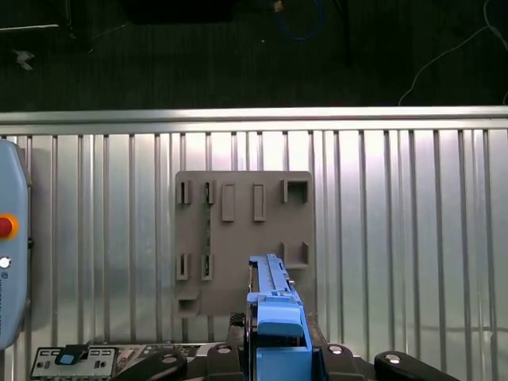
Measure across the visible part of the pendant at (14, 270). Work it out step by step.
True size ≈ 27.8 cm
Edges: (14, 144), (14, 340)
Size in pixels = 340 - 144 = 196 px
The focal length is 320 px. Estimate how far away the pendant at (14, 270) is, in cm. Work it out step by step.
Depth = focal length × true size / size in pixels = 320 × 27.8 / 196 = 45.4 cm
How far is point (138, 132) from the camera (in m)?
0.48
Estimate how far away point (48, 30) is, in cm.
114.0
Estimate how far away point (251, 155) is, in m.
0.49
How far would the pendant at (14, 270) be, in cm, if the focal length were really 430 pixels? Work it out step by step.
Depth = focal length × true size / size in pixels = 430 × 27.8 / 196 = 61.0 cm
